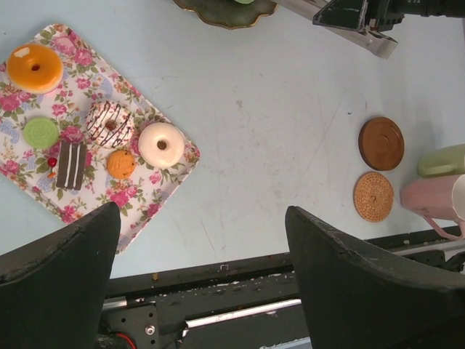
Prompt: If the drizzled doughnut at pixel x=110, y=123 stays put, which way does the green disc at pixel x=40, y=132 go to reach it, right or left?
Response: Right

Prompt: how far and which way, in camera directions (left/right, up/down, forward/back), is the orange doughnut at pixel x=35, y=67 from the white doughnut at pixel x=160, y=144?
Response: 16.3 cm to the left, 9.9 cm up, 6.0 cm back

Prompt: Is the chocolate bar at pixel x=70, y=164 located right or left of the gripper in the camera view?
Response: Left

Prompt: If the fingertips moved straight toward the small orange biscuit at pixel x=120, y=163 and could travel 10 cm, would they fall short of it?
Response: Yes

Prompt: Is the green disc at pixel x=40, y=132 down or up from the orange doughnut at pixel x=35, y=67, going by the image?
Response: Down

